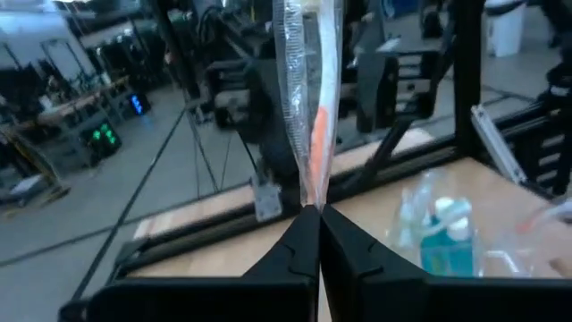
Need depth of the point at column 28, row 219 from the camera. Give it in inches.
122 in.
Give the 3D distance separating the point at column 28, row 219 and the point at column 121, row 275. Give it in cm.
361 cm.
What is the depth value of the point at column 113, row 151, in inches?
173 in.
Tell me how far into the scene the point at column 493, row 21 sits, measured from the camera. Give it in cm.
321 cm.
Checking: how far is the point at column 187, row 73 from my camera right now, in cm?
108 cm.
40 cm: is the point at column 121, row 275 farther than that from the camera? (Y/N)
Y.
